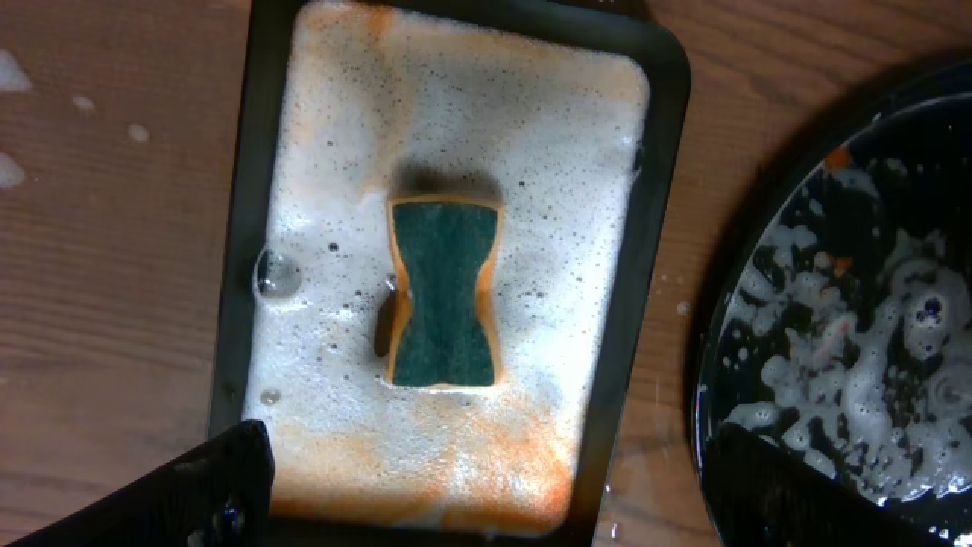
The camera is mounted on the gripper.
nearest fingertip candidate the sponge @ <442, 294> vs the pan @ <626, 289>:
sponge
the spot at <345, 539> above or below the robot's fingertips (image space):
below
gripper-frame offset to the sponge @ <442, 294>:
left 2.1 cm, then down 3.5 cm, then forward 12.9 cm
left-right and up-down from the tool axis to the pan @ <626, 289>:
right 7.2 cm, then down 4.9 cm
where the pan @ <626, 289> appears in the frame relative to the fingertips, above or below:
above
